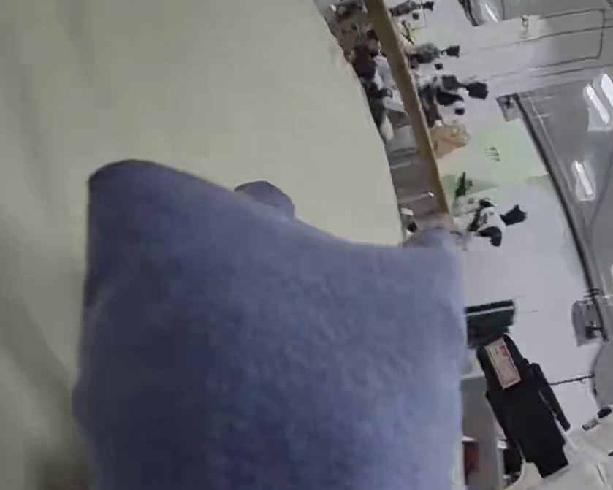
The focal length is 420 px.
- 3D dist the spot at pixel column 237, row 104 to the spot at pixel column 488, row 63: 7.07 meters
- camera range to the spot at pixel column 513, row 53: 5.86 meters
- line length the spot at pixel column 535, row 59 to the spot at pixel column 341, row 176: 7.08 meters
- the spot at pixel column 215, row 63 to the spot at pixel column 513, row 53 straight line: 7.17 meters
- the spot at pixel column 341, row 176 distance to camera: 0.65 meters
